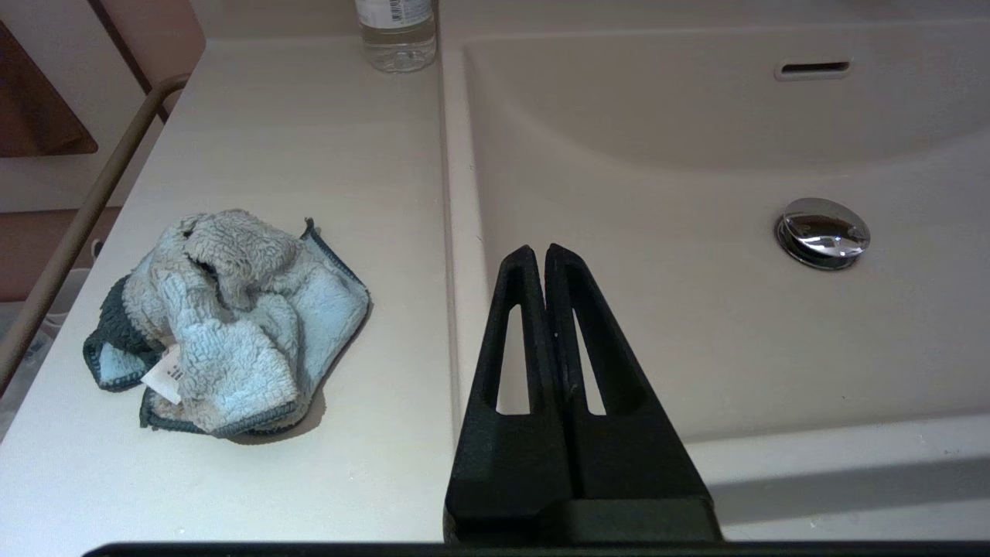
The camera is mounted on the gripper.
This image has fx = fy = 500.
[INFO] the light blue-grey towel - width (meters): 0.143
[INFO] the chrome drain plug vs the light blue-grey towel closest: light blue-grey towel
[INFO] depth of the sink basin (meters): 0.338
